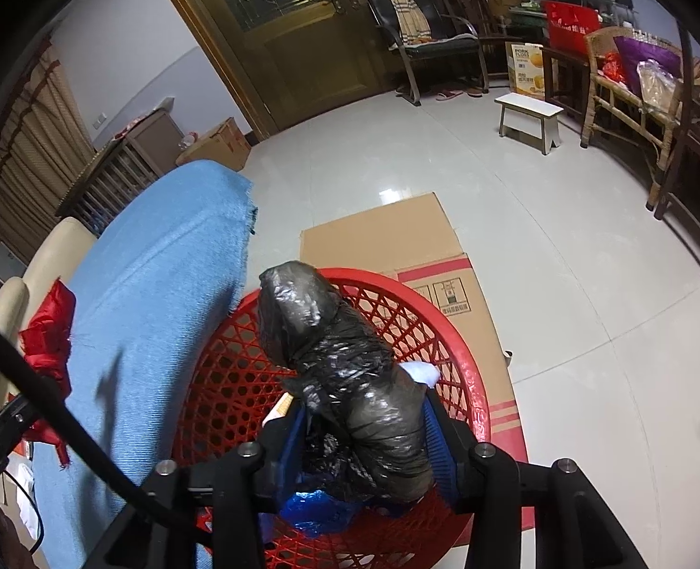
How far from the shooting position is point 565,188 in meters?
0.89

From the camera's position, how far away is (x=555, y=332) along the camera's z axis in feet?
2.08

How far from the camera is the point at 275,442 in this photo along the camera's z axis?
0.244 ft

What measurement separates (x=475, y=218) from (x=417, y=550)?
1028mm

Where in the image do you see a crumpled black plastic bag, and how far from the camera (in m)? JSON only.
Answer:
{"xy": [349, 377], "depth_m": 0.102}

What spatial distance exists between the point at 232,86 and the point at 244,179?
89.34 inches

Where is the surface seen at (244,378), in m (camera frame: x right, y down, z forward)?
(-0.101, 0.086, 0.249)

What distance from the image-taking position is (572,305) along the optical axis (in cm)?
65.0

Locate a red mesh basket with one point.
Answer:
(471, 377)

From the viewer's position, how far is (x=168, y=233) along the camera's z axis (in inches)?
11.44

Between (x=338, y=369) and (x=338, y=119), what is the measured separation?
2.32 m

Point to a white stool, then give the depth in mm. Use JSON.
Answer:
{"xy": [531, 111], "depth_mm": 938}

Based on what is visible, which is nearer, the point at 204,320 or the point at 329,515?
the point at 329,515

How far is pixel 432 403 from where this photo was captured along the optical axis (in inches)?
3.77

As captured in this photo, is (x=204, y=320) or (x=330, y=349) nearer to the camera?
(x=330, y=349)

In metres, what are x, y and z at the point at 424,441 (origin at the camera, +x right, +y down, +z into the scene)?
(0.028, 0.058, 0.093)

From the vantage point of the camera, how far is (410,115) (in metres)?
1.64

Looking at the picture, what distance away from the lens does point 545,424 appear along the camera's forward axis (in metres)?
0.52

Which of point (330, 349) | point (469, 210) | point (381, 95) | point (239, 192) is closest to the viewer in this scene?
point (330, 349)

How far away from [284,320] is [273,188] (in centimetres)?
168.3
